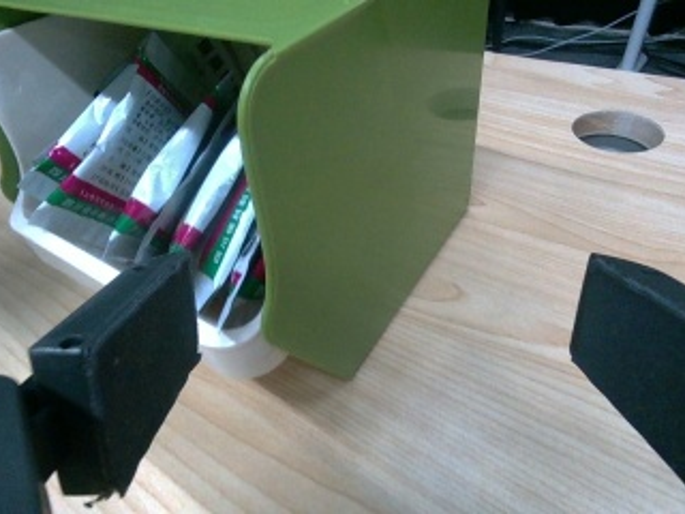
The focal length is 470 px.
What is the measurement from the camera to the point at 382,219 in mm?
157

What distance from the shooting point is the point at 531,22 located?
6.199 ft

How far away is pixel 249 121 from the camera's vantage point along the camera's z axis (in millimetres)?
90

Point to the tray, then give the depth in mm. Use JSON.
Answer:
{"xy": [238, 348], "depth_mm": 124}

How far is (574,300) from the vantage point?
7.73 inches

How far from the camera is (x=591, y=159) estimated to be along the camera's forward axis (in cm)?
26.4

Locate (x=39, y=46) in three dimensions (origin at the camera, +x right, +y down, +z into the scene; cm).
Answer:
(-10.9, -7.6, 16.5)

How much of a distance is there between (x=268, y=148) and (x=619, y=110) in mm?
287

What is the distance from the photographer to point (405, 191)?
16.7 centimetres

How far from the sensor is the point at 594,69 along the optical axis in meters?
0.34

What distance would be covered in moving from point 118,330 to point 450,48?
14.7 centimetres

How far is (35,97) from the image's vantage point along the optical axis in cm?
16.9

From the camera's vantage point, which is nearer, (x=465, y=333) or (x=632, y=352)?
(x=632, y=352)

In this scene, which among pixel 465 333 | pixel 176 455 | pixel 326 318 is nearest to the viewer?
pixel 326 318

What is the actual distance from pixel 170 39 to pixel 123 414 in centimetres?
15.4

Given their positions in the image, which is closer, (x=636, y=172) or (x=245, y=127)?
(x=245, y=127)

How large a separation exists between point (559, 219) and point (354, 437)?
0.15 metres

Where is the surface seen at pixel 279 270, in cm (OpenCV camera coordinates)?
(-1.6, 0.3, 11.5)
